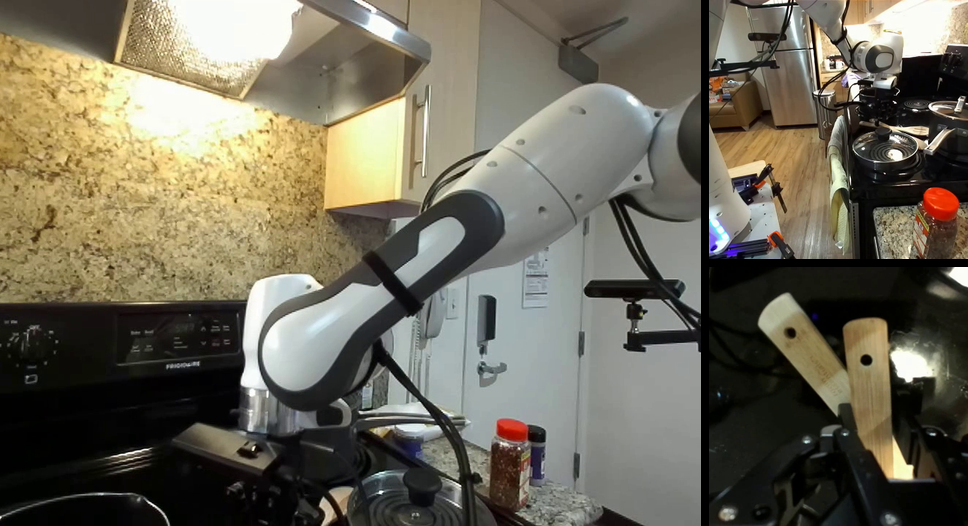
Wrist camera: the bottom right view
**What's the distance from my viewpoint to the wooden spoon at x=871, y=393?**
That's 0.16m.

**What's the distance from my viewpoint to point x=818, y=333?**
That's 0.15m.

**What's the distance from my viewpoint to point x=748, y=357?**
That's 0.17m.

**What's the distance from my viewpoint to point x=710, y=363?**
That's 0.17m.

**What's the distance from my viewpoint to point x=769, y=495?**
That's 0.09m.

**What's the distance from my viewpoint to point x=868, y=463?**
That's 0.10m.

